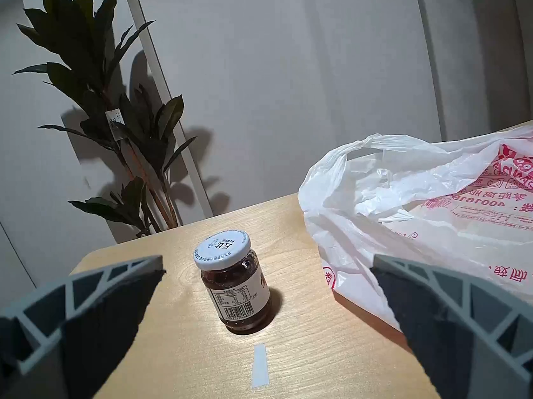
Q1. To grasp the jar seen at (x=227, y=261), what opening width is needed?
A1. about 5.3 centimetres

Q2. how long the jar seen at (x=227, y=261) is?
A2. about 10.3 centimetres

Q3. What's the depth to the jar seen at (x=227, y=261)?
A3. about 27.0 centimetres

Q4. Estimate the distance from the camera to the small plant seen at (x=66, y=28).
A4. about 100.2 centimetres

